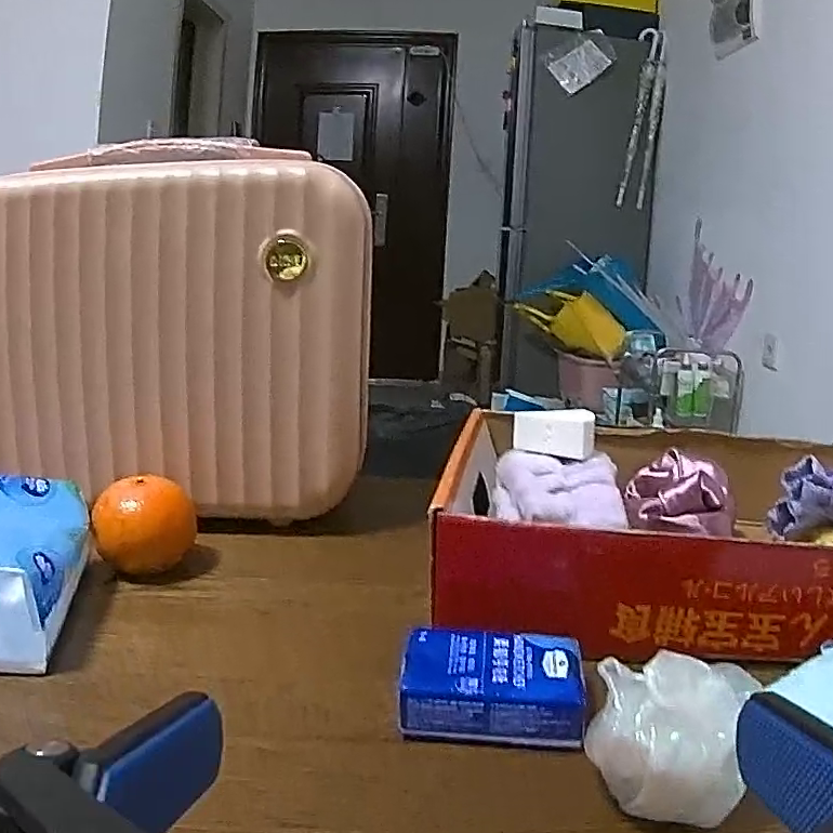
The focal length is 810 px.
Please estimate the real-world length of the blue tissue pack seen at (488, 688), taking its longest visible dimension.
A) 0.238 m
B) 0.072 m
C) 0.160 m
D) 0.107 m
B
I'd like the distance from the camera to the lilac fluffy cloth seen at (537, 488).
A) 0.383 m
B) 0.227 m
A
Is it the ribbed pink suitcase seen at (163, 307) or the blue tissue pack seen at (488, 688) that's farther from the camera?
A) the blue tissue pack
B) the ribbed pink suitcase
B
